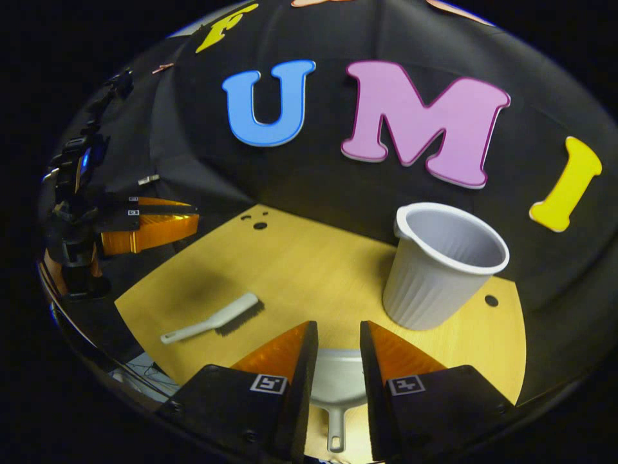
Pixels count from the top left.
Behind the white ribbed bin at <439, 267>, at a greater camera distance, sits the broom at <217, 319>, by 8.8 cm.
From where the picture was taken, the tabletop at <313, 270> is about 52.3 cm away.
The point at <248, 128> sits 52.1 cm from the camera.
The distance from the camera to the point at <489, 238> is 30.2 cm.
The depth of the point at <308, 103> is 40.6 cm.
Between the point at <192, 339> and the point at <216, 118>, the one that lies farther from the camera is the point at <216, 118>.
